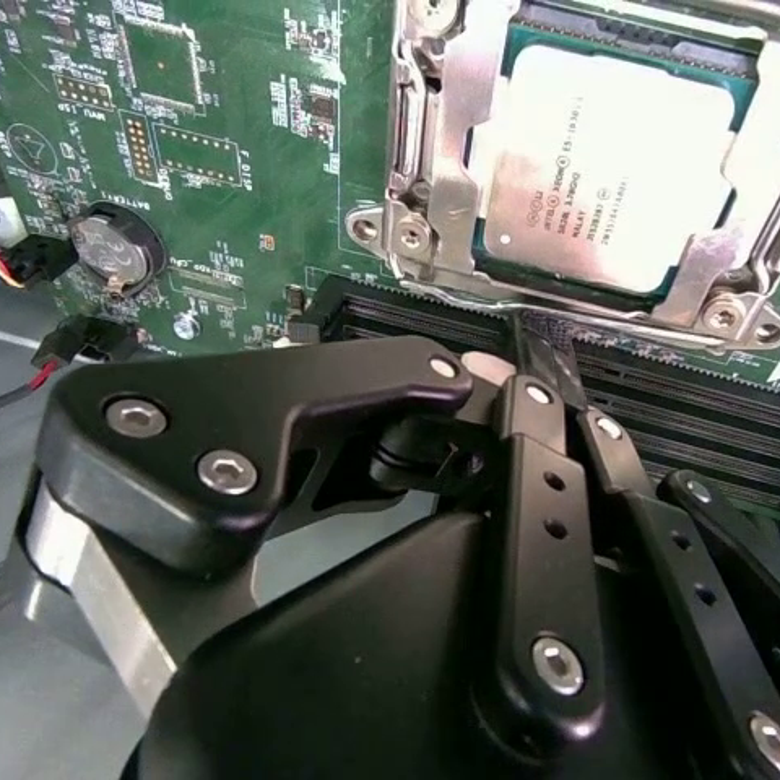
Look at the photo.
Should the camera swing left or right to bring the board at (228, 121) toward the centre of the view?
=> left
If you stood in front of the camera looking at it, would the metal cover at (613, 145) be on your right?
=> no
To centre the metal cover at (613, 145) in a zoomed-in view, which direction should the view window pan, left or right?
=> right
